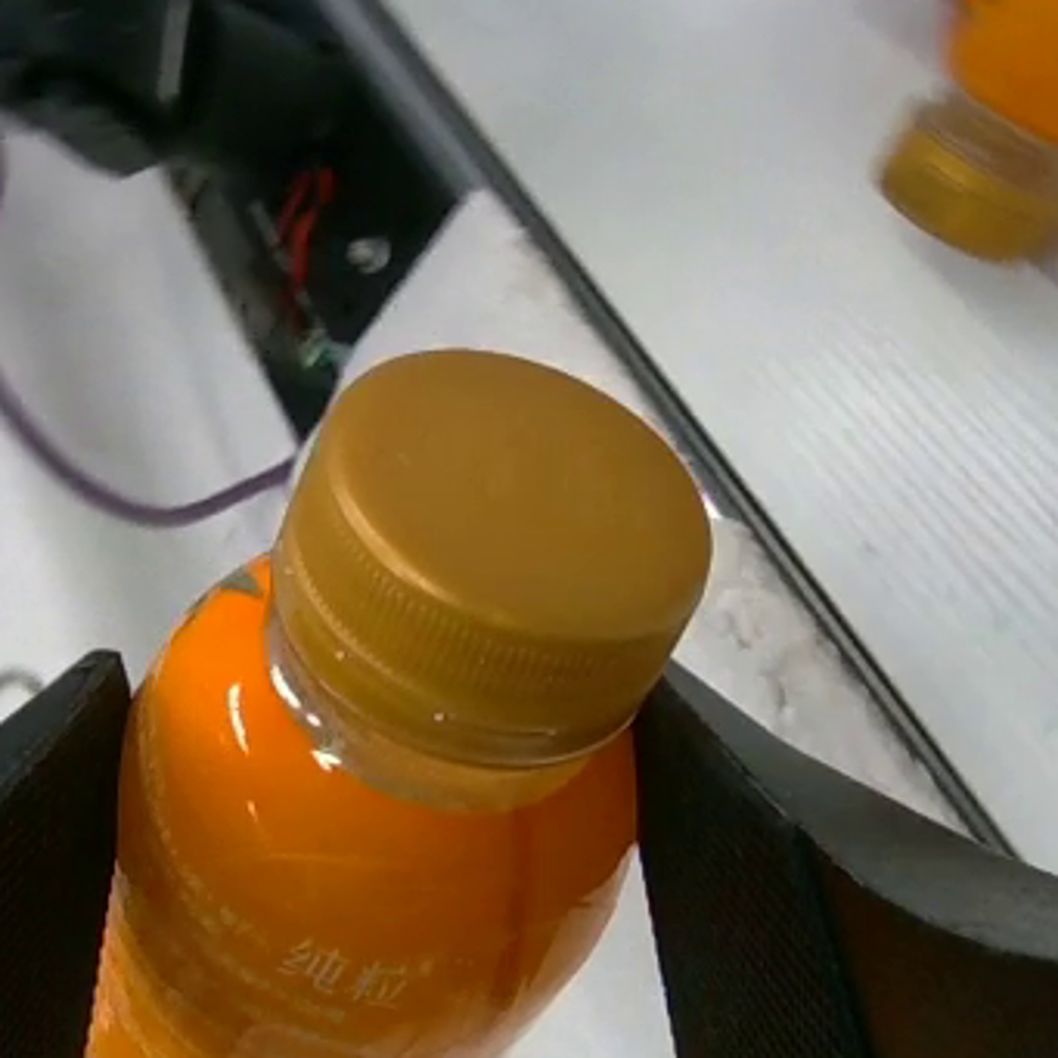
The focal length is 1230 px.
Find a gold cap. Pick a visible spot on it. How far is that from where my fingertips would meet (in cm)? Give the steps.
Where the fingertips would meet: at (382, 644), depth ≈ 14.9 cm
Gold cap: at (488, 547), depth ≈ 9.9 cm
Forward = object depth − fingertip depth = 9.9 − 14.9 = -5.0 cm
Right of the fingertips ≈ 0.9 cm
Down from the fingertips ≈ -1.4 cm
Distance = √(forward² + right² + down²) = √((-5.0)² + 0.9² + (-1.4)²) = 5.3 cm
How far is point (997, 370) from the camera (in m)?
0.27
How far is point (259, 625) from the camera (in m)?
0.12
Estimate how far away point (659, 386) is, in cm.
34.1
